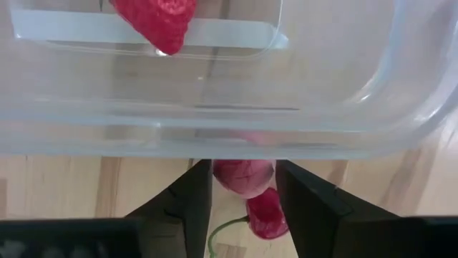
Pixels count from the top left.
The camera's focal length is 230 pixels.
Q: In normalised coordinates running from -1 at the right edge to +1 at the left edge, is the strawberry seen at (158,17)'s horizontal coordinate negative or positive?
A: Positive
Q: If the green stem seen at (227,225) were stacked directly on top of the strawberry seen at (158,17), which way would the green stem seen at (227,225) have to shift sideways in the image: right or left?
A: Left
